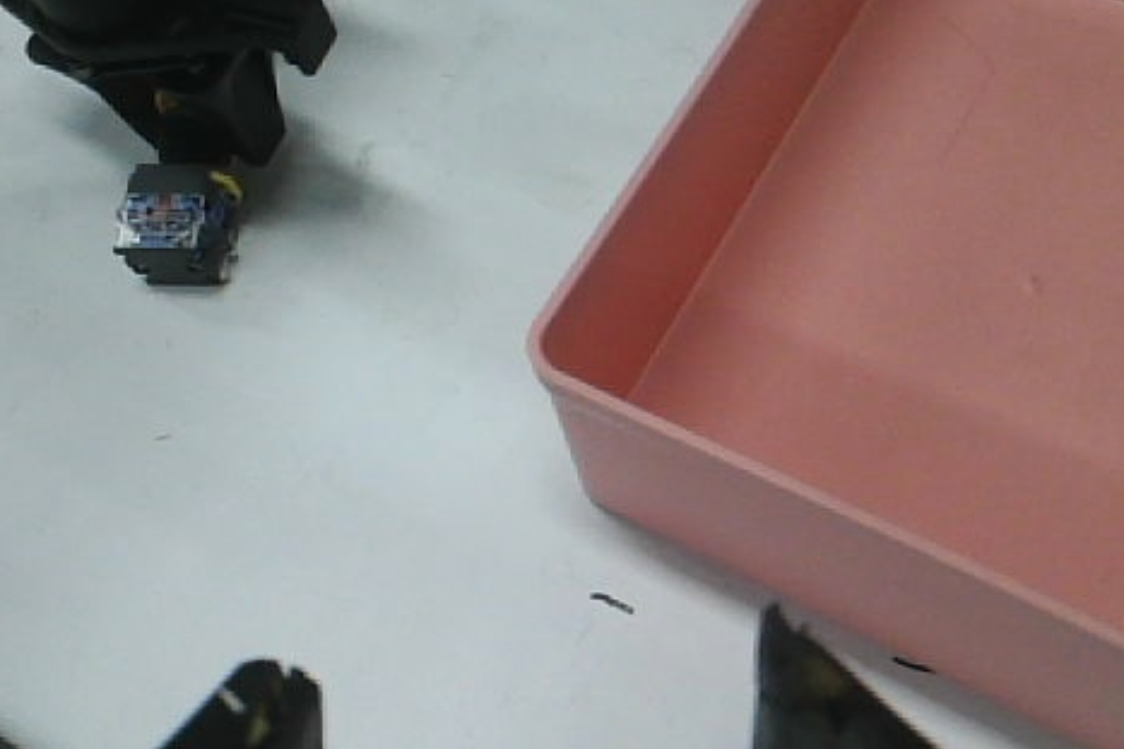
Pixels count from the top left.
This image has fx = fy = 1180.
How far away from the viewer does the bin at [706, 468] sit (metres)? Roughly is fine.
0.32 metres.
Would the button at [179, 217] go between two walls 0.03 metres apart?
No.
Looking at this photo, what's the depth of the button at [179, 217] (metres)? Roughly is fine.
0.45 metres.
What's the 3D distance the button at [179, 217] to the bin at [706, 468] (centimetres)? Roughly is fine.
24 centimetres.
